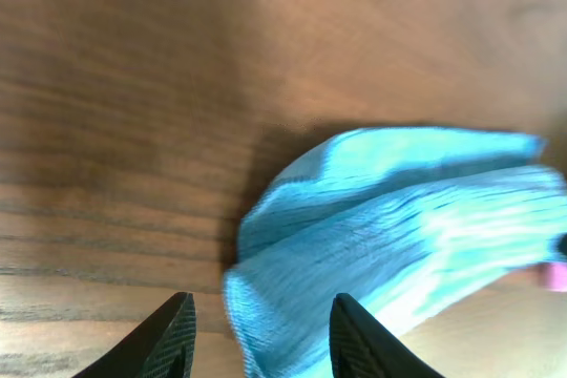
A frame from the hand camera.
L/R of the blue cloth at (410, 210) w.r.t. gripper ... right
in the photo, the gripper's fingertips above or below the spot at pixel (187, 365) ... above
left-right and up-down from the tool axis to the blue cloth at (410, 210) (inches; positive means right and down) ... [3, 1]
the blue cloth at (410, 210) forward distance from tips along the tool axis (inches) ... 4
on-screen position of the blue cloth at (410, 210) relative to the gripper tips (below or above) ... above
